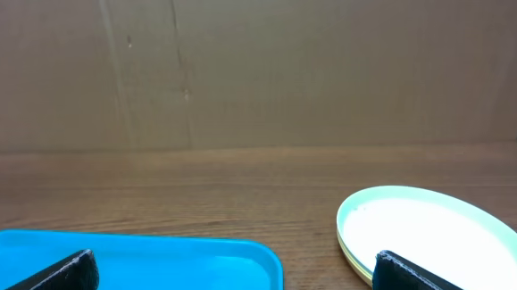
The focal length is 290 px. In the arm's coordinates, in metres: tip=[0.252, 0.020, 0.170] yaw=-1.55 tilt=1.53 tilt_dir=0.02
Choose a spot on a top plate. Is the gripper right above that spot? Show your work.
Top plate: pixel (410, 221)
Going straight down, the gripper lands: below the image
Offset right in the image: about 0.213 m
Offset up in the image: about 0.227 m
Image right, in the arm's axes = (cos(yaw), sin(yaw)) = (cos(-1.55), sin(-1.55)) = (0.021, -1.000)
Image up, in the arm's axes = (-sin(yaw), cos(yaw)) = (1.000, 0.021)
Move = offset right * image right + offset up * image up = 0.213 * (0.021, -1.000) + 0.227 * (1.000, 0.021) = (0.231, -0.208) m
Target = tip + move = (0.252, 0.020) + (0.231, -0.208) = (0.483, -0.188) m
Distance to move = sqrt(0.231^2 + (-0.208)^2) = 0.311 m
Lined up (within 0.02 m)? 0.311 >= 0.02, so no
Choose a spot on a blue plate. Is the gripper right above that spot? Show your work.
Blue plate: pixel (174, 277)
Going straight down, the gripper lands: below the image
Offset right in the image: about -0.080 m
Offset up in the image: about 0.159 m
Image right, in the arm's axes = (cos(yaw), sin(yaw)) = (cos(-1.55), sin(-1.55)) = (0.021, -1.000)
Image up, in the arm's axes = (-sin(yaw), cos(yaw)) = (1.000, 0.021)
Move = offset right * image right + offset up * image up = -0.080 * (0.021, -1.000) + 0.159 * (1.000, 0.021) = (0.157, 0.083) m
Target = tip + move = (0.252, 0.020) + (0.157, 0.083) = (0.409, 0.103) m
Distance to move = sqrt(0.157^2 + 0.083^2) = 0.178 m
Lined up (within 0.02 m)? 0.178 >= 0.02, so no
